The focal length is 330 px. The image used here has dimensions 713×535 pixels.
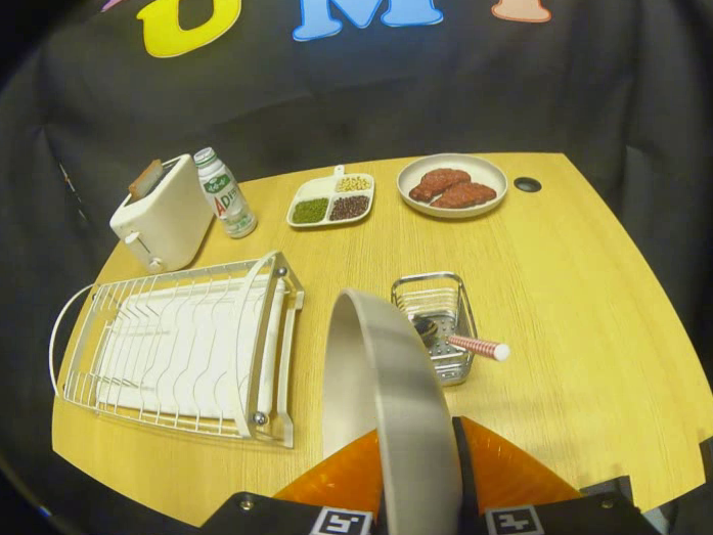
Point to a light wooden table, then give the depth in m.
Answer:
[588, 319], 0.340 m

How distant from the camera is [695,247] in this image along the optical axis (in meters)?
0.55

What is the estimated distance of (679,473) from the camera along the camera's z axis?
0.15 metres

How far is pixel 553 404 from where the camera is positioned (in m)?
0.28

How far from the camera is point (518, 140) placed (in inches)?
31.64

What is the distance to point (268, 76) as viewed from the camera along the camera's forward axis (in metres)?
0.66

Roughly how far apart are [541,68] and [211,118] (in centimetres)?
84.6

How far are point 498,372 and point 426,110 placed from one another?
733 mm

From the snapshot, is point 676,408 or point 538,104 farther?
point 538,104

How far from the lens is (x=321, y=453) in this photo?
302mm

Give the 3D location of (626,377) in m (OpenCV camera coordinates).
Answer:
(0.300, 0.143, 0.269)

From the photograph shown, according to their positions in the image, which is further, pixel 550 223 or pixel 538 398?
pixel 550 223

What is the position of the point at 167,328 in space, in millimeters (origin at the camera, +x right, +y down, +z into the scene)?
(-322, 104, 485)

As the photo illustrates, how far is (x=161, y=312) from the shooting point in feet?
1.69

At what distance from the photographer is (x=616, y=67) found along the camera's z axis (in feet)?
1.74

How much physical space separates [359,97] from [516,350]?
0.73 metres

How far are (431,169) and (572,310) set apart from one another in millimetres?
427

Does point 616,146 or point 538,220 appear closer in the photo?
point 538,220
